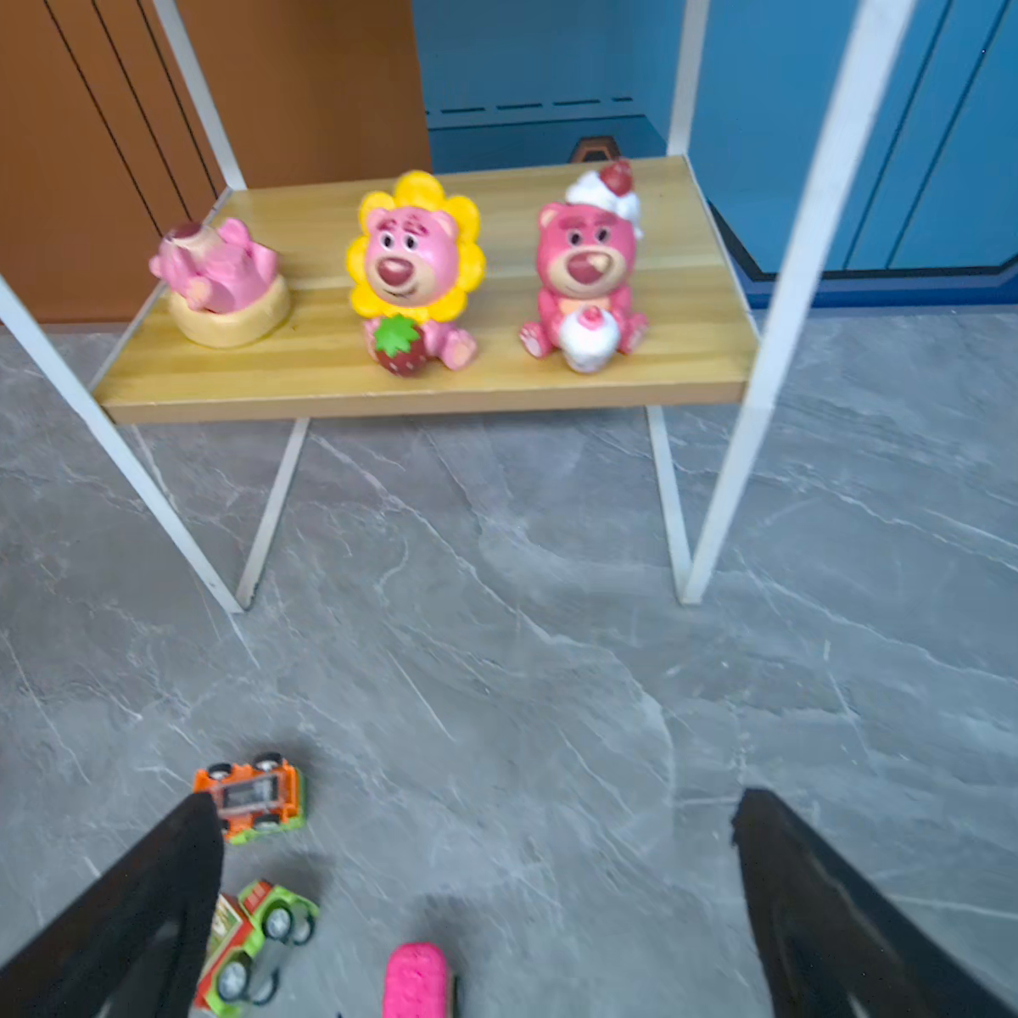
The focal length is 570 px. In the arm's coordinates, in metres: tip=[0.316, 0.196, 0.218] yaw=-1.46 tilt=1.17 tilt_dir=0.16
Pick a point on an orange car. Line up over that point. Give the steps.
Orange car: pixel (256, 790)
Where the gripper would land: (527, 936)
Gap right in the image ≈ -0.126 m
Gap up in the image ≈ 0.053 m
Image right, in the arm's axes = (cos(yaw), sin(yaw)) = (cos(-1.46), sin(-1.46)) = (0.111, -0.994)
Image up, in the arm's axes = (-sin(yaw), cos(yaw)) = (0.994, 0.111)
Move = gap right × image right + gap up × image up = -0.126 × (0.111, -0.994) + 0.053 × (0.994, 0.111) = (0.039, 0.131) m
Target = tip + move = (0.316, 0.196) + (0.039, 0.131) = (0.355, 0.327) m
Distance to move = √(0.039² + 0.131²) = 0.137 m
Lined up to begin with (within 0.02 m)? 0.137 ≥ 0.02, so no
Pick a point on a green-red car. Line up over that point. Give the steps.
Green-red car: pixel (262, 920)
Where the gripper would land: (527, 936)
Gap right in the image ≈ -0.111 m
Gap up in the image ≈ 0.004 m
Image right, in the arm's axes = (cos(yaw), sin(yaw)) = (cos(-1.46), sin(-1.46)) = (0.111, -0.994)
Image up, in the arm's axes = (-sin(yaw), cos(yaw)) = (0.994, 0.111)
Move = gap right × image right + gap up × image up = -0.111 × (0.111, -0.994) + 0.004 × (0.994, 0.111) = (-0.008, 0.111) m
Target = tip + move = (0.316, 0.196) + (-0.008, 0.111) = (0.308, 0.307) m
Distance to move = √((-0.008)² + 0.111²) = 0.111 m
Lined up to begin with (within 0.02 m)? 0.111 ≥ 0.02, so no
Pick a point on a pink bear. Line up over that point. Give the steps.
Pink bear: pixel (211, 266)
Where the gripper would land: (527, 936)
Gap right in the image ≈ -0.115 m
Gap up in the image ≈ 0.211 m
Image right, in the arm's axes = (cos(yaw), sin(yaw)) = (cos(-1.46), sin(-1.46)) = (0.111, -0.994)
Image up, in the arm's axes = (-sin(yaw), cos(yaw)) = (0.994, 0.111)
Move = gap right × image right + gap up × image up = -0.115 × (0.111, -0.994) + 0.211 × (0.994, 0.111) = (0.197, 0.138) m
Target = tip + move = (0.316, 0.196) + (0.197, 0.138) = (0.513, 0.334) m
Distance to move = √(0.197² + 0.138²) = 0.241 m
Lined up to begin with (within 0.02 m)? 0.241 ≥ 0.02, so no
